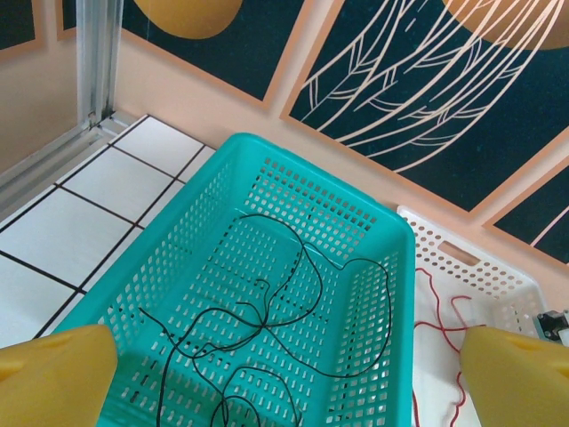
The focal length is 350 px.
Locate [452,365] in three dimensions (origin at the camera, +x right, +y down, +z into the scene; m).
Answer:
(0.227, 0.200, 0.466)

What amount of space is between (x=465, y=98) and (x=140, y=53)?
0.441m

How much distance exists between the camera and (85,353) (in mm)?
82

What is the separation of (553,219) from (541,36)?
26.1cm

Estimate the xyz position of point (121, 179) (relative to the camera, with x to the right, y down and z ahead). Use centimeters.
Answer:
(-20.9, -4.7, 45.3)

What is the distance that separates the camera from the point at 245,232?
474 mm

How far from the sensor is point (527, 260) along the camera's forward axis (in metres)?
0.555

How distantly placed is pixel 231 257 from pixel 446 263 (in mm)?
342

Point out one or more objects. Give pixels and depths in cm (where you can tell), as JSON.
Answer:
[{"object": "red cable", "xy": [436, 303]}, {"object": "teal basket", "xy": [309, 167], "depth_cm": 45.0}]

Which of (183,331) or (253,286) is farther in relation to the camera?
(253,286)

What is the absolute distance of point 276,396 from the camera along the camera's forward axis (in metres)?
0.349

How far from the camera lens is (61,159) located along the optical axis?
0.451 m

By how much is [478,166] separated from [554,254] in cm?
20.5

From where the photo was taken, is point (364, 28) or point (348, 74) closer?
point (364, 28)

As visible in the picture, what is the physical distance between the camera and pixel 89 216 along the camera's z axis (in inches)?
15.77

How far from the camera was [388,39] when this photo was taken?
0.410 m

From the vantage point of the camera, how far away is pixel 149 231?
296 mm
